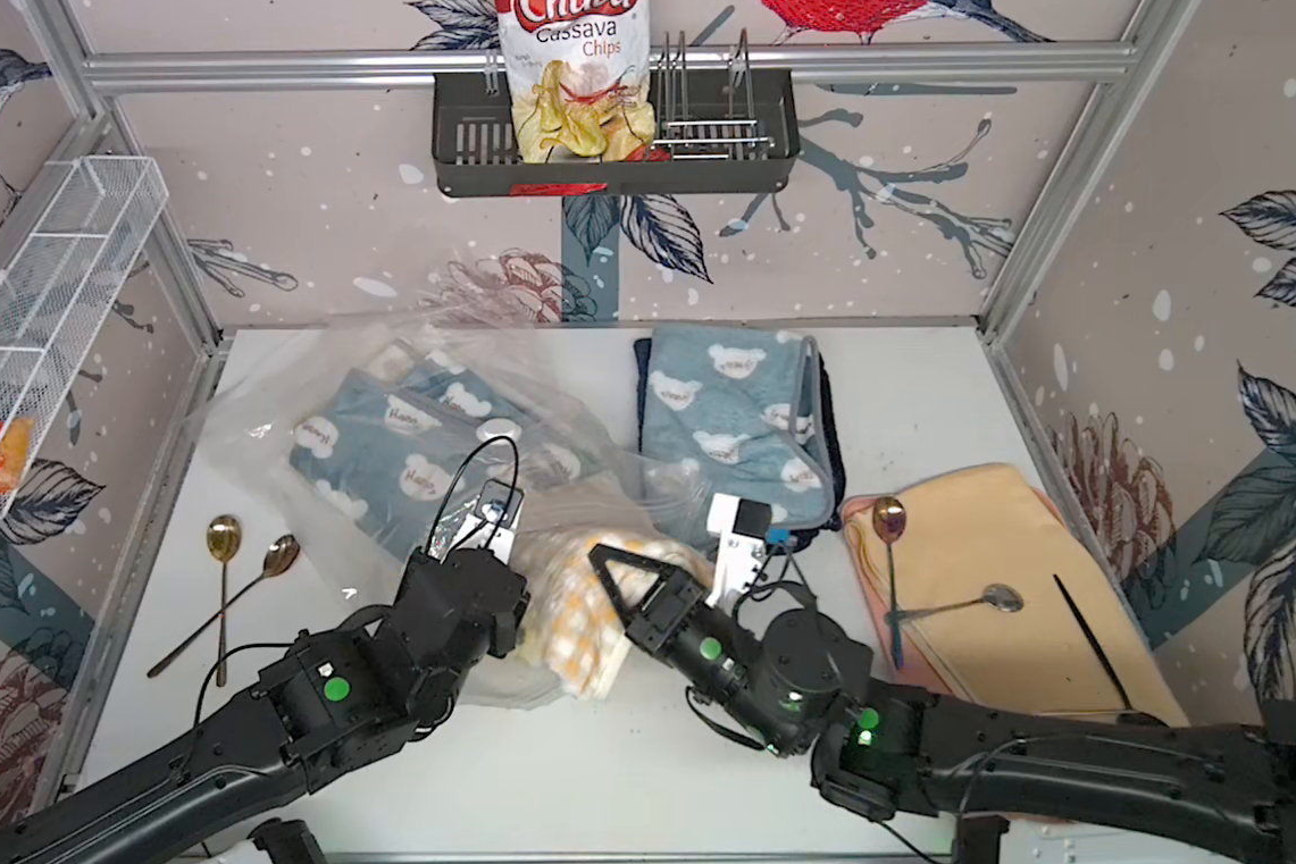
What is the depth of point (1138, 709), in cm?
85.8
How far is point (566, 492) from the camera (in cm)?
95.3
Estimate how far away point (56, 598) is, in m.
0.92
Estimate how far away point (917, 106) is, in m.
1.04
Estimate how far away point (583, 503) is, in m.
0.94
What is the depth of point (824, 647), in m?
0.53
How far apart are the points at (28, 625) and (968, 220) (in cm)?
128.6
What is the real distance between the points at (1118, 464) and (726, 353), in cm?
49.4
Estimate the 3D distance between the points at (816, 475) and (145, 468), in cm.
88.4
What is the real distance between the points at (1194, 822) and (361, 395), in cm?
89.1
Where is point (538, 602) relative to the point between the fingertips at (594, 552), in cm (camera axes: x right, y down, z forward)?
-4.6, 4.2, 0.1
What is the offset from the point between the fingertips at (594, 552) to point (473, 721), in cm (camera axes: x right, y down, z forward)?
-11.9, 21.2, 18.1
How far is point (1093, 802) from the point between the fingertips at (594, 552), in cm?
36.3
